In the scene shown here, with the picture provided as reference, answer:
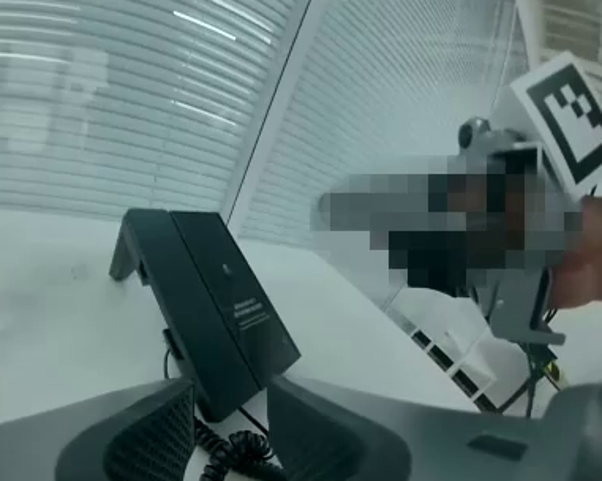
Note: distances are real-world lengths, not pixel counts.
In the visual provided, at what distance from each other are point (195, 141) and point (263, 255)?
10.25 inches

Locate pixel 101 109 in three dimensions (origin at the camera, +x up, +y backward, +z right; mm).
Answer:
(213, -258, -283)

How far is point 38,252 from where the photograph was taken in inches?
7.02

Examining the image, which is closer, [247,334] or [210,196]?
[247,334]

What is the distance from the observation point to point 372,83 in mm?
550

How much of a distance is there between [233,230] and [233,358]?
34.6cm

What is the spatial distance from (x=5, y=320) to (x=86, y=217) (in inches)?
10.29

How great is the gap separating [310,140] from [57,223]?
20.30 inches

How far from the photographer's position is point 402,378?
332 mm

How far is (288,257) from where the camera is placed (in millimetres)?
556

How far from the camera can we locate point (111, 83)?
0.824 ft

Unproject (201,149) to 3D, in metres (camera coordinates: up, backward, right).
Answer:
(0.170, -0.396, -0.171)

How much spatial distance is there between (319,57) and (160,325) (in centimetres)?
55.1

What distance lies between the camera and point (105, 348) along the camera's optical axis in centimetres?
14.5

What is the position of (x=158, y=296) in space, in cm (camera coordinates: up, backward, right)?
(-4.3, -15.6, -10.7)

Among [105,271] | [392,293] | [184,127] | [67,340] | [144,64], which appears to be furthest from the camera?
[392,293]

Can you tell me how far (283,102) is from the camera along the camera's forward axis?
0.428 metres

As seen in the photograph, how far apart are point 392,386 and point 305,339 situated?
0.466 feet

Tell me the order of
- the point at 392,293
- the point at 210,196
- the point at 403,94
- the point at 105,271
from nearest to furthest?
1. the point at 105,271
2. the point at 210,196
3. the point at 403,94
4. the point at 392,293

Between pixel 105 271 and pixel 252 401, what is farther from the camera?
pixel 105 271

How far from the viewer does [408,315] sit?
1.935 metres

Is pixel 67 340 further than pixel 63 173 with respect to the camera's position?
No

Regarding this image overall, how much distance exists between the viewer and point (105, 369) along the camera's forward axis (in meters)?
0.131
